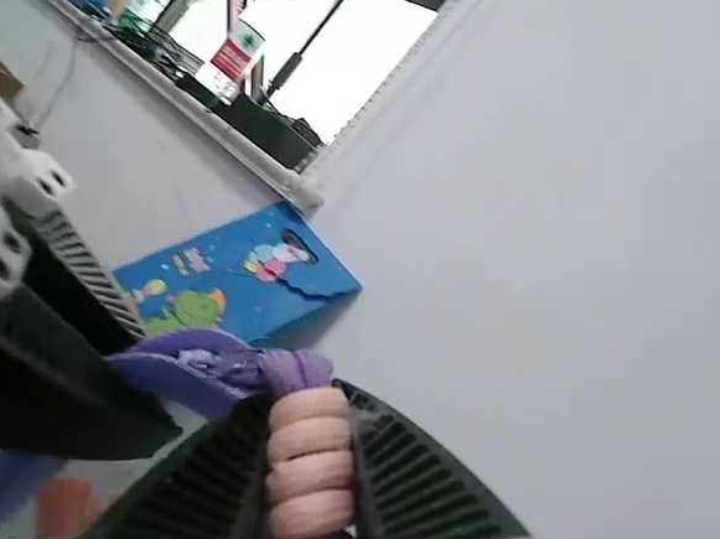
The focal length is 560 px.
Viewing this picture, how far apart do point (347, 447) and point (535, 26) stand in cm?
68.5

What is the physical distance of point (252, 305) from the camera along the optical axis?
0.61 m

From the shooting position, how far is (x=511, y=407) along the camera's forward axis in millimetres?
516

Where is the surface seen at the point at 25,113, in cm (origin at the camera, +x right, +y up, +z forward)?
(-70.3, 32.8, 118.2)

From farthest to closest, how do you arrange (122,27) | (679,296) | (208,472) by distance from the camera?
(122,27) → (679,296) → (208,472)

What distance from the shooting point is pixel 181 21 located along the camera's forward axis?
140.4 cm

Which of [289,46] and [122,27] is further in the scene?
[122,27]

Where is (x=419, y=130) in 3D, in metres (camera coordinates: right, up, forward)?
(0.073, 0.171, 0.690)

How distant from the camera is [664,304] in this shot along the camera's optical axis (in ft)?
1.61

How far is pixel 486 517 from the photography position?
81 millimetres

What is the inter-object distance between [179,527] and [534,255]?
0.53 meters

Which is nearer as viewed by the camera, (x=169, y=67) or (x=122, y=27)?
(x=169, y=67)

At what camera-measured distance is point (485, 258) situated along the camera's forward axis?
586 millimetres

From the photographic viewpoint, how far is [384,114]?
0.72 m

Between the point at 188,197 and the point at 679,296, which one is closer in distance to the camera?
the point at 679,296

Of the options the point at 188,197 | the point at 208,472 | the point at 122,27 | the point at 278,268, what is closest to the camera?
the point at 208,472

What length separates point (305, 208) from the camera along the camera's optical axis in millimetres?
711

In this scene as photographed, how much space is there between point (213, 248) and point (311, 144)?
0.22m

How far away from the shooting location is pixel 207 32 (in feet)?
4.80

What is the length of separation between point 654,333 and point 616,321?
0.03 m

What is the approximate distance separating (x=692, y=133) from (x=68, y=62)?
116.4cm

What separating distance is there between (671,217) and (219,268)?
470mm

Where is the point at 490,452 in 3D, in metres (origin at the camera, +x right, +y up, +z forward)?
(0.119, -0.168, 0.510)
